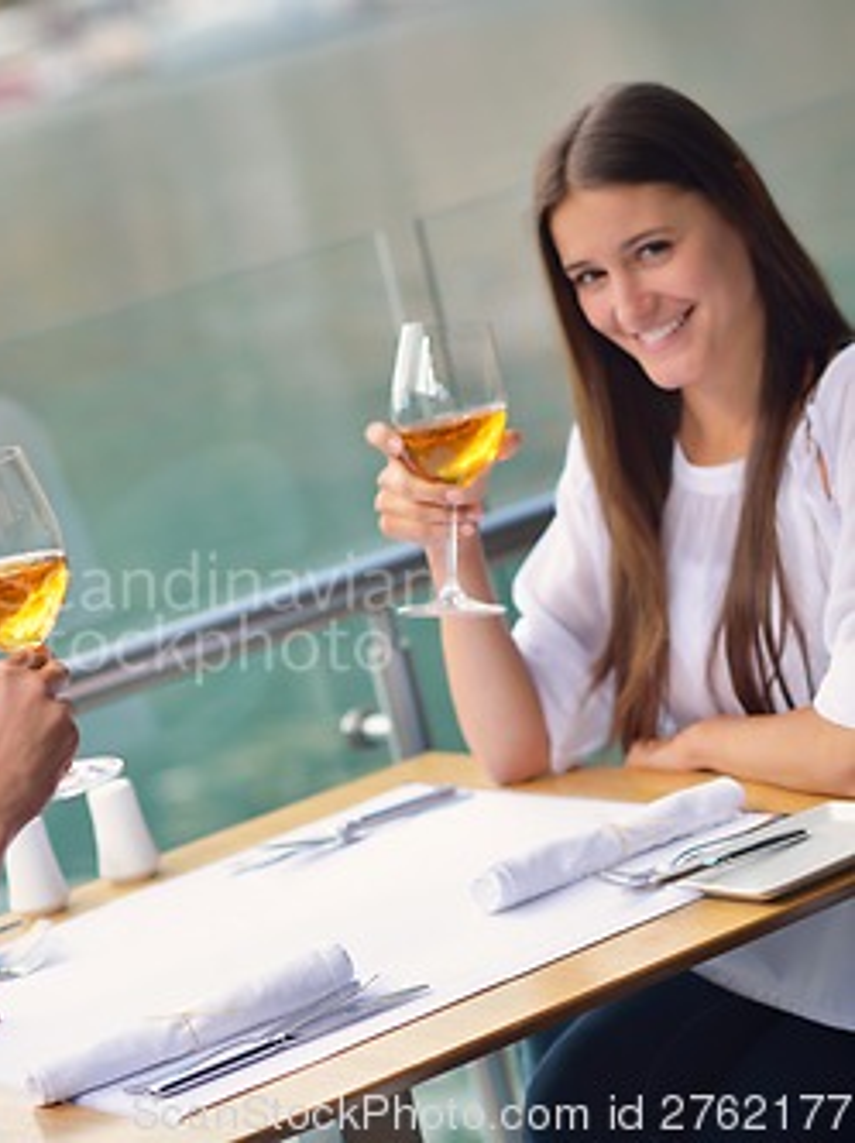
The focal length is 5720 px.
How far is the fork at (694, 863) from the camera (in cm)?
375.8
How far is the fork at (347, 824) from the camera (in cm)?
409.2
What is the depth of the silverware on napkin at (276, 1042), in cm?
362.0
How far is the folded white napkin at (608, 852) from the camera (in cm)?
379.8
